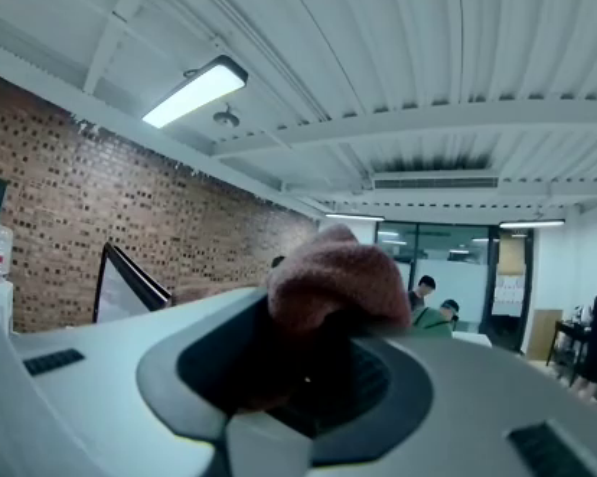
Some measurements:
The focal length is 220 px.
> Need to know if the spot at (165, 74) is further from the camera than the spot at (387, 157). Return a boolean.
false
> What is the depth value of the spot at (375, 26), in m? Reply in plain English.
Maybe 0.74 m.
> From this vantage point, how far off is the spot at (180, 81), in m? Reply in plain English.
I'd estimate 1.33 m.
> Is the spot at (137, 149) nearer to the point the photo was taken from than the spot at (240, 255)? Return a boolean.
true
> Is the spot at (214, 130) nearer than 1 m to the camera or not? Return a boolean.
false
